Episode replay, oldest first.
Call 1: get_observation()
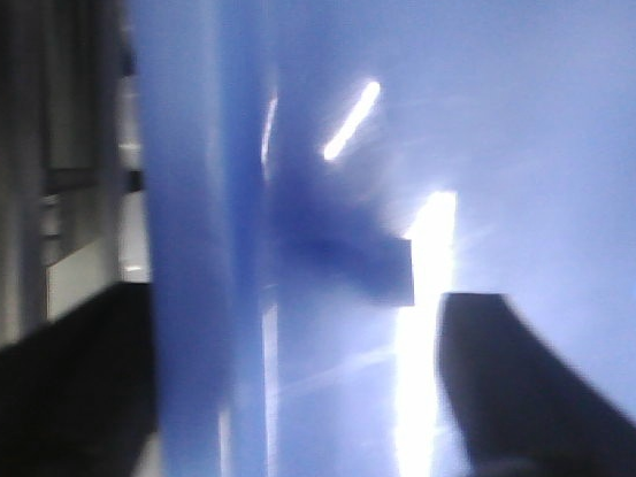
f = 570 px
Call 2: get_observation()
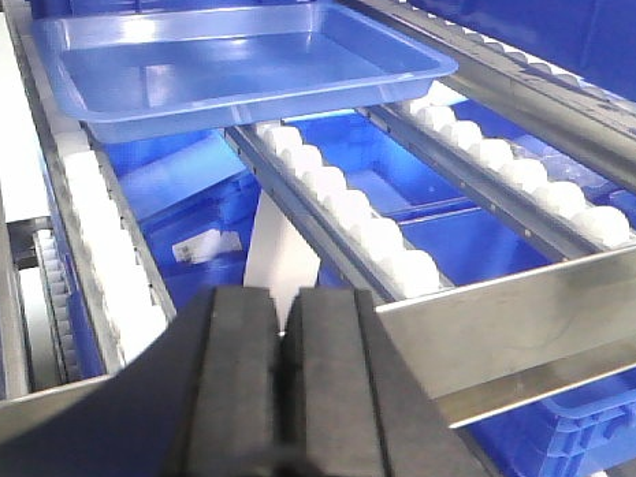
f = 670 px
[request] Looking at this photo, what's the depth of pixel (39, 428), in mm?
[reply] 72
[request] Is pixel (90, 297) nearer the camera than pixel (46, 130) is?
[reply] yes
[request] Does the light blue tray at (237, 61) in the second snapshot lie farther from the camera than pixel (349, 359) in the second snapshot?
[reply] yes
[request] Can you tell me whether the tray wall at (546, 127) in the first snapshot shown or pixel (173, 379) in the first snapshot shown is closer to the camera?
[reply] pixel (173, 379) in the first snapshot shown
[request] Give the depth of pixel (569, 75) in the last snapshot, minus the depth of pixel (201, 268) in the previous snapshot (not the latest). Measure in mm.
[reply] 530
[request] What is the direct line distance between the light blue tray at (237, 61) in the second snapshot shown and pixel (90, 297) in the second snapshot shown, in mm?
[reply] 369
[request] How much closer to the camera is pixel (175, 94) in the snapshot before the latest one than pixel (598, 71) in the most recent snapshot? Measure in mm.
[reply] 553
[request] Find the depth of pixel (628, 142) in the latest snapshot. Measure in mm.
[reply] 501
